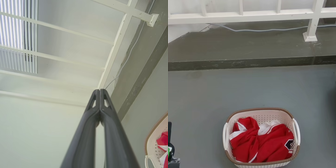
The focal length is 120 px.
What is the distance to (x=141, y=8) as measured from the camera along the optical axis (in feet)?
2.495

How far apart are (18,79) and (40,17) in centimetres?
52.7

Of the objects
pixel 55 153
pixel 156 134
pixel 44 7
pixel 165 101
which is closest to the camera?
pixel 156 134

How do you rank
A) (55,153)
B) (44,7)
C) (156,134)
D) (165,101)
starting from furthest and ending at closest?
(55,153), (44,7), (165,101), (156,134)

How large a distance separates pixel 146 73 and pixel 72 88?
64.9 cm

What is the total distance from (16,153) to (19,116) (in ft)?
0.921

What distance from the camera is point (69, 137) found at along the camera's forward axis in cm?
101.2

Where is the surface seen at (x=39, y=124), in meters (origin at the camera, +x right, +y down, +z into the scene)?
(-0.365, 0.337, 0.989)

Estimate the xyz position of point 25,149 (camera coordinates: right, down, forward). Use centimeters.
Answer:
(-46.2, 52.4, 93.9)

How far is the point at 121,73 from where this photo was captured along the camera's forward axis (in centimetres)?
94.8

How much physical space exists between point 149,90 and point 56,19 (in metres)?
0.817

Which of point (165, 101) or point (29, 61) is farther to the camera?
point (29, 61)

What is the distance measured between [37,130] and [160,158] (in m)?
0.891

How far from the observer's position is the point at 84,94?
109.8 centimetres

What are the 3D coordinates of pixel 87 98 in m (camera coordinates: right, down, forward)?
(0.032, 0.139, 1.092)

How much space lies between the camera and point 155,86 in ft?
2.051

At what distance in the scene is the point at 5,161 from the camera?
2.938ft

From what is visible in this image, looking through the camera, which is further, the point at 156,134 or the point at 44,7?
the point at 44,7

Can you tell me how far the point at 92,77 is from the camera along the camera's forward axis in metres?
1.104

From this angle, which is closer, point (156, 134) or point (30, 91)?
point (156, 134)

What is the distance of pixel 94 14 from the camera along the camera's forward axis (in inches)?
32.65

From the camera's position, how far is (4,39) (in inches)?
30.63

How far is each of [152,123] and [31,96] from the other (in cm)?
91.7
